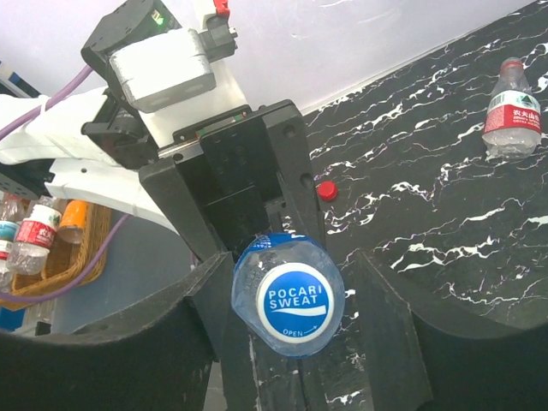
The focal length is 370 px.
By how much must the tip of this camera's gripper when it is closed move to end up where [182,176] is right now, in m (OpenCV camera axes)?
(-0.059, -0.037, 0.066)

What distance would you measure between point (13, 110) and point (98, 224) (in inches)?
16.40

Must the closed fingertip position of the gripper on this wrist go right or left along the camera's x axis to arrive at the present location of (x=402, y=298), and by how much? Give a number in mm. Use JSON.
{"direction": "right", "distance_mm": 23}

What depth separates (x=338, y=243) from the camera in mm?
574

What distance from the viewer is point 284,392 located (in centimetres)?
50.1

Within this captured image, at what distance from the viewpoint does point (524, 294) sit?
1.401 feet

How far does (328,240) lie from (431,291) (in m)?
0.17

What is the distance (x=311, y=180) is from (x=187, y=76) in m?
0.10

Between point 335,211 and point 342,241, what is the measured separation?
0.06 m

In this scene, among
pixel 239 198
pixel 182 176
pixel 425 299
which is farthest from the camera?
pixel 239 198

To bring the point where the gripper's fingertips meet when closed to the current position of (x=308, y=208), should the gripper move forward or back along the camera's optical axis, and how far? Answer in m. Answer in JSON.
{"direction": "forward", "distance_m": 0.082}

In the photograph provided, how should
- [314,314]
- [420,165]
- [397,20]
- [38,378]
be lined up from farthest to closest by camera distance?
[397,20] → [420,165] → [314,314] → [38,378]

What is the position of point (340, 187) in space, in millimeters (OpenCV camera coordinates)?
(113, -30, 625)

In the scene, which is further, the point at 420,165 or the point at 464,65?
the point at 464,65

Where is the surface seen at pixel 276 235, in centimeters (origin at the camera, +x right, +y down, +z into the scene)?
(0.2, 1.7, 20.3)

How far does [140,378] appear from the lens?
64 millimetres

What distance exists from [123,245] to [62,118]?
47.5 centimetres

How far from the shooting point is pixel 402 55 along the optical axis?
72.3cm

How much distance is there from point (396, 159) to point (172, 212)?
0.47 m

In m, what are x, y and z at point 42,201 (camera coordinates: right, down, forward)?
(-0.468, -0.008, 0.778)

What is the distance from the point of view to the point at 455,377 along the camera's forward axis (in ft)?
0.17

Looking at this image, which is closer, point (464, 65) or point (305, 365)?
point (305, 365)

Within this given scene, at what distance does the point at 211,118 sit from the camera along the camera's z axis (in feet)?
0.73

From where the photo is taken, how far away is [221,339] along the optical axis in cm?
12.9

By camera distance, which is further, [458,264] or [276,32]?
[276,32]

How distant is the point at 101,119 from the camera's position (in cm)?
34.2

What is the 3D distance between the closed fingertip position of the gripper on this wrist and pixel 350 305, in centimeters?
40.1
